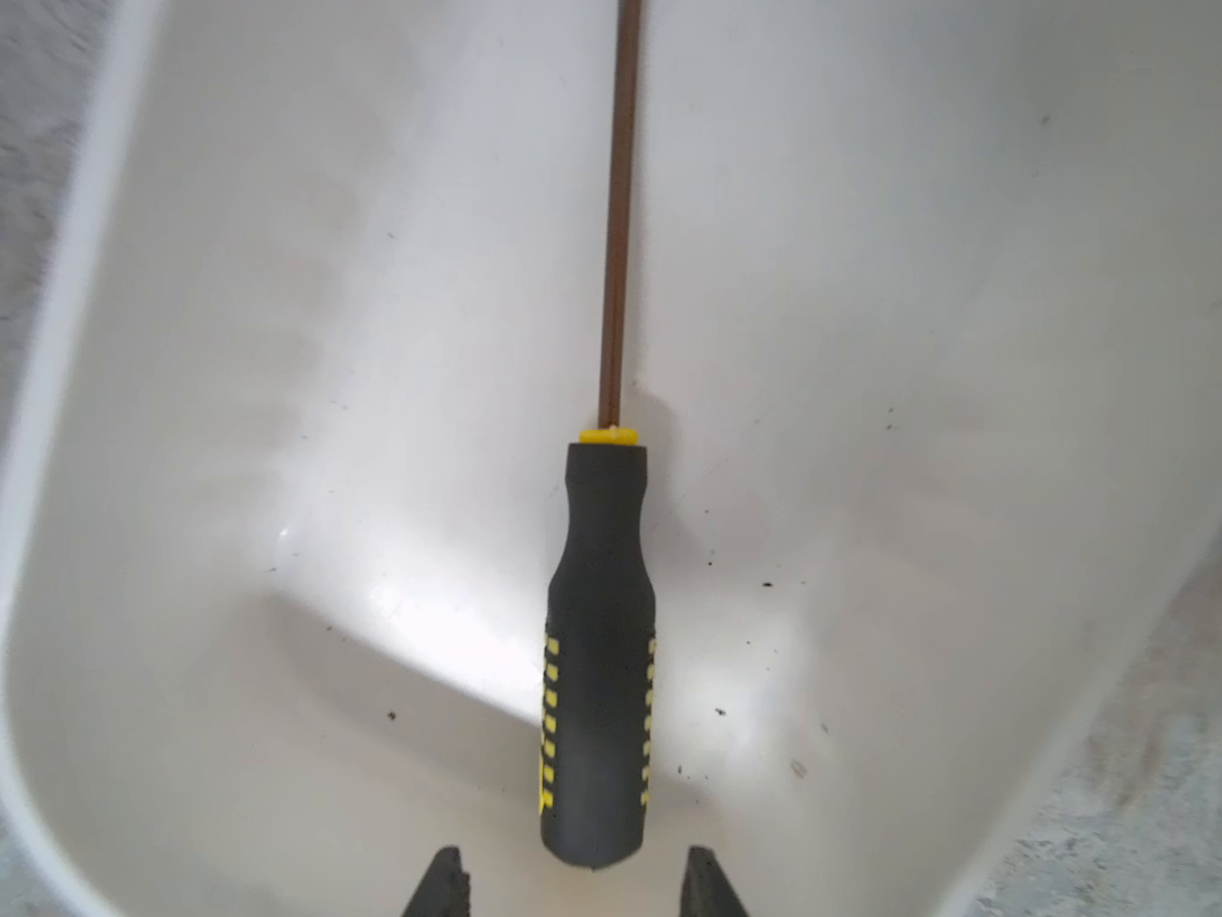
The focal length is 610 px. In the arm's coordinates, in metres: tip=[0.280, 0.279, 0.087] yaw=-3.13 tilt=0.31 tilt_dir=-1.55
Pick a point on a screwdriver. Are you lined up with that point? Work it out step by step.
Screwdriver: pixel (601, 645)
Going straight down, the gripper lands at: (603, 730)
Error right in the picture ≈ -0.001 m
Error up in the picture ≈ 0.018 m
Picture right, in the arm's axes = (cos(yaw), sin(yaw)) = (cos(-3.13), sin(-3.13)) = (-1.000, -0.012)
Picture up, in the arm's axes = (-sin(yaw), cos(yaw)) = (0.012, -1.000)
Move = error right * picture right + error up * picture up = -0.001 * (-1.000, -0.012) + 0.018 * (0.012, -1.000) = (0.001, -0.018) m
New position = tip + move = (0.280, 0.279) + (0.001, -0.018) = (0.281, 0.261) m
Distance to move = sqrt(0.001^2 + (-0.018)^2) = 0.018 m
Lined up (within 0.02 m)? 0.018 < 0.02, so yes
